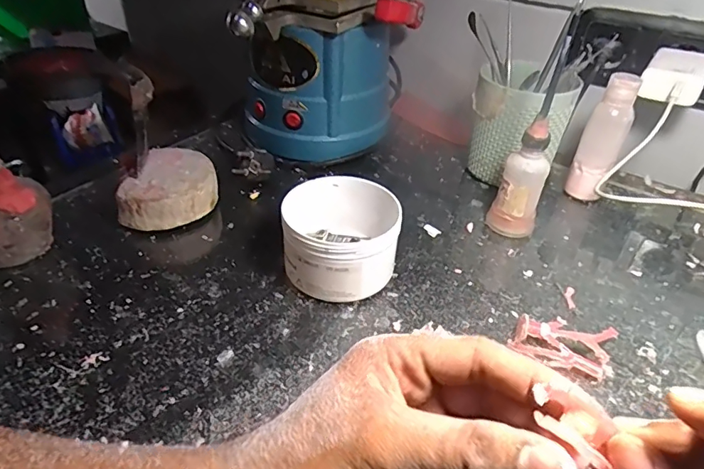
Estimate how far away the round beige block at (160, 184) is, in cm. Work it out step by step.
Opposite edges: (115, 192), (218, 192)
True span ≈ 9.8 cm
Apparent span = 218 - 115 = 103 px
Focal length ≈ 490 px
Depth = focal length × true span / apparent span = 490 × 9.8 / 103 = 46.6 cm
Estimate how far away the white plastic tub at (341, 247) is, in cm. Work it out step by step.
Opposite edges: (341, 175), (341, 302)
True span ≈ 10.4 cm
Apparent span = 302 - 175 = 127 px
Depth = focal length × true span / apparent span = 490 × 10.4 / 127 = 40.1 cm
